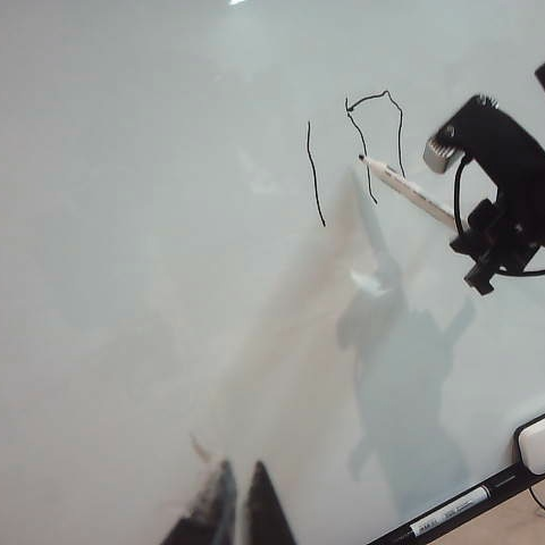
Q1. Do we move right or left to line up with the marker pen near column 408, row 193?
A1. Right, I think.

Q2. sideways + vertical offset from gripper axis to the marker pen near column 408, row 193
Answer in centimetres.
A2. Shift 11.7 centimetres right and 9.1 centimetres down.

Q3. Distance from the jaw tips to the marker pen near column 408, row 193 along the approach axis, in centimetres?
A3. 40.1 centimetres in the pointing direction.

